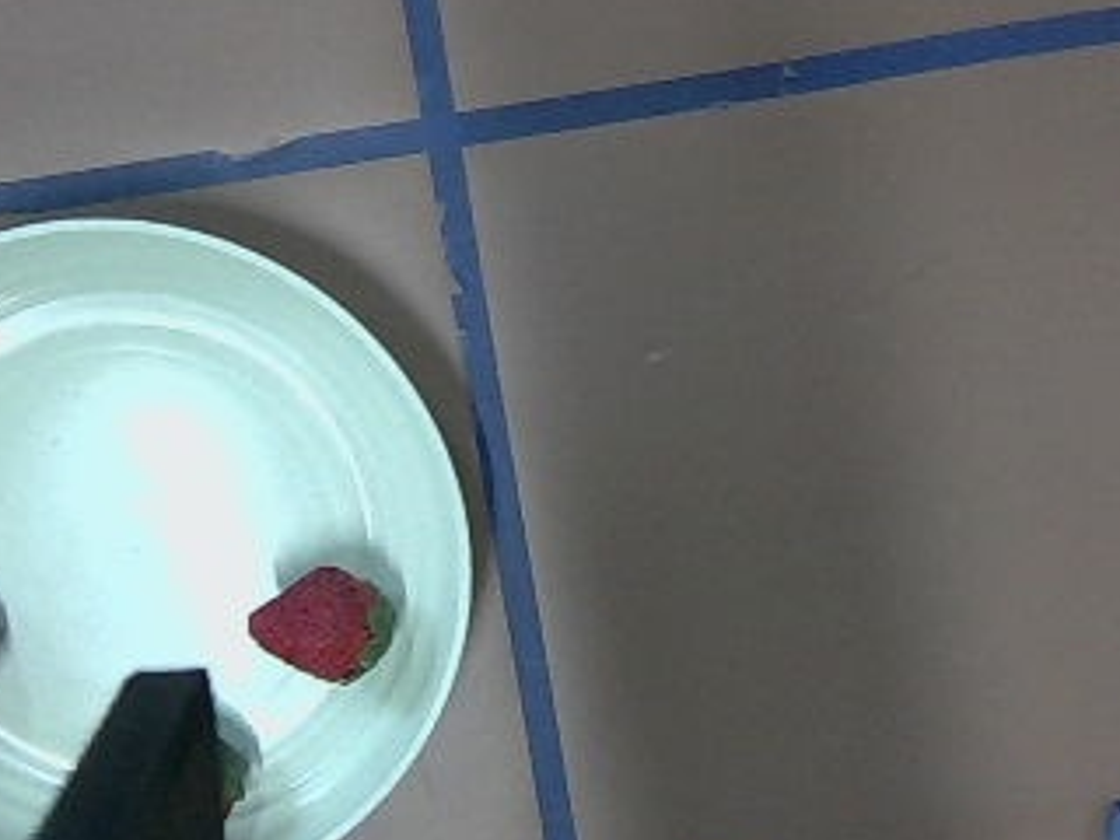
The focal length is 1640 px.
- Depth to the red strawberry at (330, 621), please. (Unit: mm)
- The depth is 452 millimeters.
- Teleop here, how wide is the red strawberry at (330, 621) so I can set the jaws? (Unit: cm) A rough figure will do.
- It's about 3 centimeters across.
